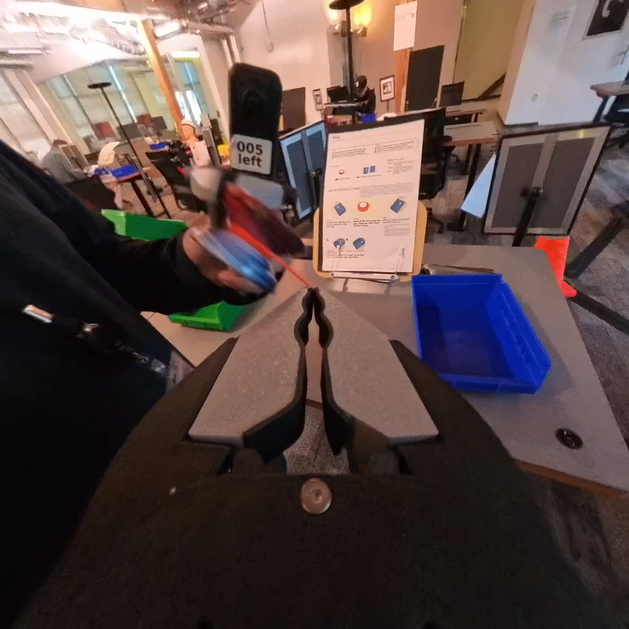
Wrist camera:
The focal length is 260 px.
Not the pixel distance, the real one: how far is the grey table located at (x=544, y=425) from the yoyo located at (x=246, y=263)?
Best guess: 23.7 inches.
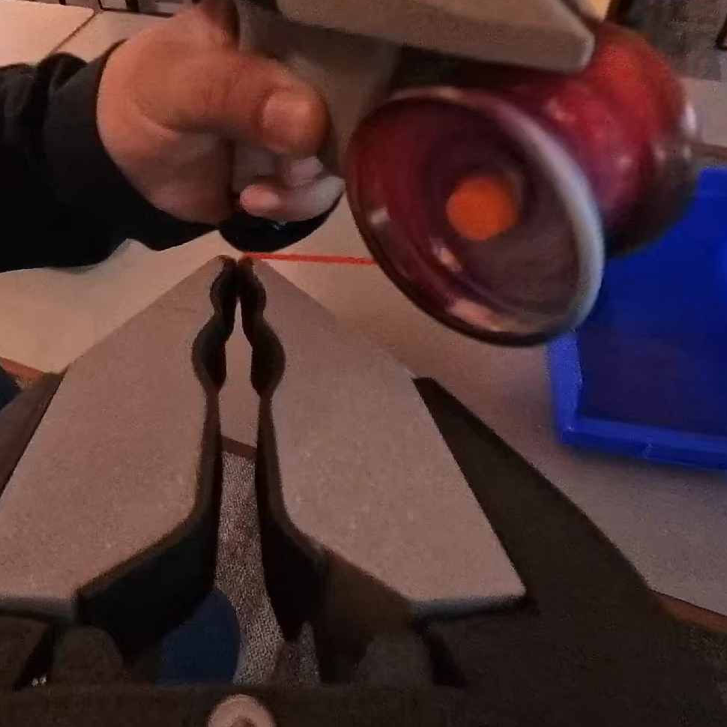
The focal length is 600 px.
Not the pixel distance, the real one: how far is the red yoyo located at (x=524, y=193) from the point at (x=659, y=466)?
Best guess: 21.3 inches.
